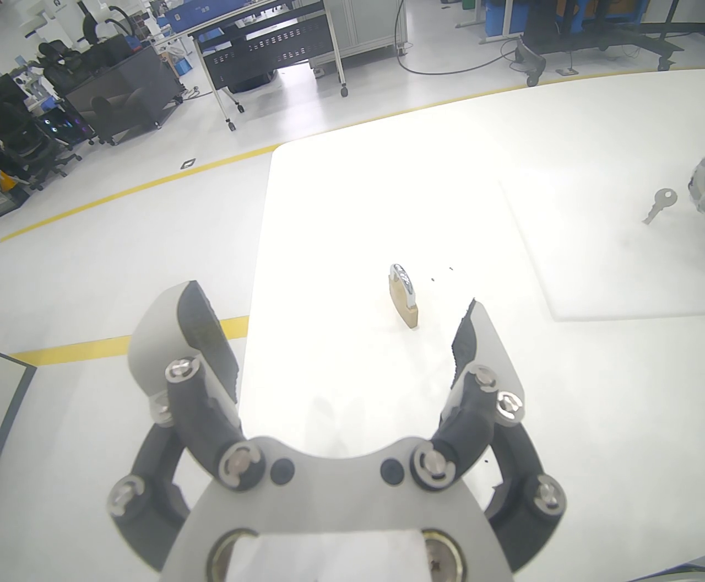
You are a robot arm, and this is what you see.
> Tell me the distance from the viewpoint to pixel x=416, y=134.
0.417 metres
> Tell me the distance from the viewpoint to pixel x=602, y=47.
1.575 metres
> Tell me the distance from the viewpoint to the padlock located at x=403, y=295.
0.228 metres
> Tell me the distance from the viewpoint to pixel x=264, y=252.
0.339 metres
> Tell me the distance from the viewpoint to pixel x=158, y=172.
2.278 metres
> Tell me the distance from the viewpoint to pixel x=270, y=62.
2.081 metres
